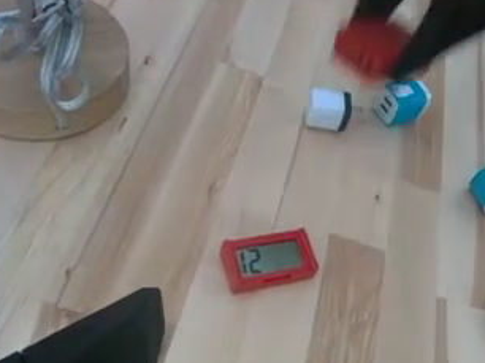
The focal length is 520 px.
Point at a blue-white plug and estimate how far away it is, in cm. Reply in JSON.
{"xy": [401, 103], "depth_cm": 46.5}
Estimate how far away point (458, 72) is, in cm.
55.9
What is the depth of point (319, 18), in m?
0.55
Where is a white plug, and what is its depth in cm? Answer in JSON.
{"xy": [328, 108], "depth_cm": 44.3}
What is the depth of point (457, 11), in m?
0.32
